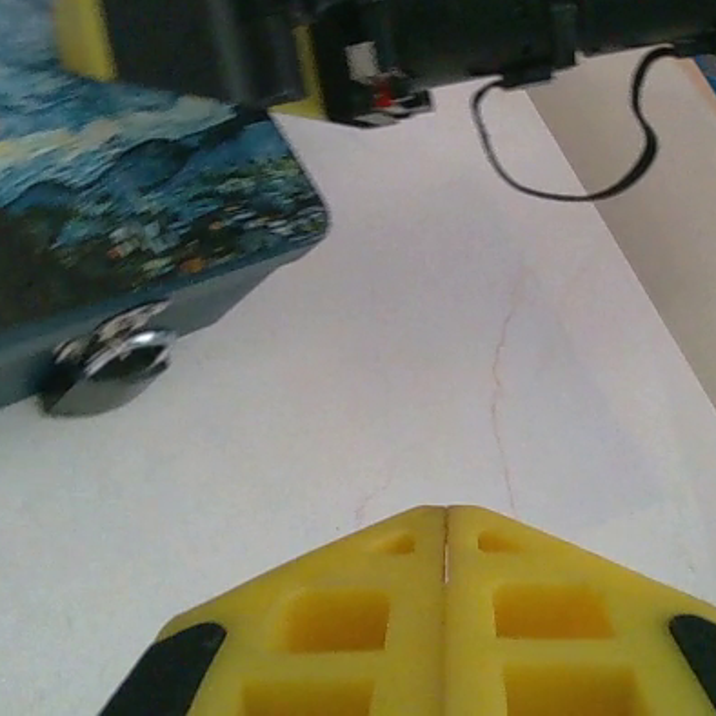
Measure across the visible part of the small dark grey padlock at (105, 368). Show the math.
Physical size ~ 4.7 cm
Endpoints: (42, 403), (172, 333)
Size in pixels = sqrt((172 - 42)**2 + (403 - 333)**2) = 148 px
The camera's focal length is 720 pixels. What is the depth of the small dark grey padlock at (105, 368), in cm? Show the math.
Depth = focal length * physical size / size in pixels = 720 * 4.7 / 148 = 22.9 cm
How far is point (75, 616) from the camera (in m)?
0.209
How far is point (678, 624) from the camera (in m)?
0.062
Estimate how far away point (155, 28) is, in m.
0.178
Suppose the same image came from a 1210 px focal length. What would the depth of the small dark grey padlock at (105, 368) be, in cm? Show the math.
Depth = focal length * physical size / size in pixels = 1210 * 4.7 / 148 = 38.4 cm
